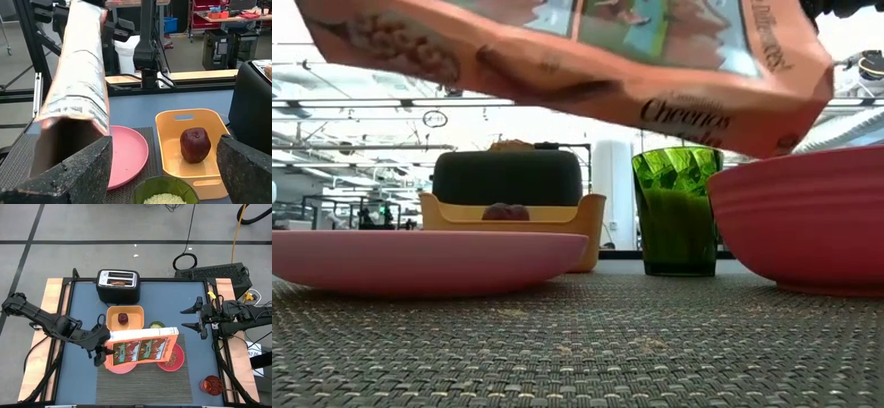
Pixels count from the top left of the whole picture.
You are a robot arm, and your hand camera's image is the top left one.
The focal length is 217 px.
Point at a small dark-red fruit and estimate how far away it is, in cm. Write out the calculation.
Location: (195, 144)
Edge pixels: (195, 127), (195, 163)
Apparent span = 163 - 127 = 36 px
Physical span: about 7.5 cm
Distance from the camera = focal length * physical span / apparent span = 217 * 7.5 / 36 = 45.2 cm
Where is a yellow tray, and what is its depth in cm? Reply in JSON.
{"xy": [215, 129], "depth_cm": 49.1}
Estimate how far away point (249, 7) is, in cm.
352.2
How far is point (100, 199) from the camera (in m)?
0.086
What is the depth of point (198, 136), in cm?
42.9
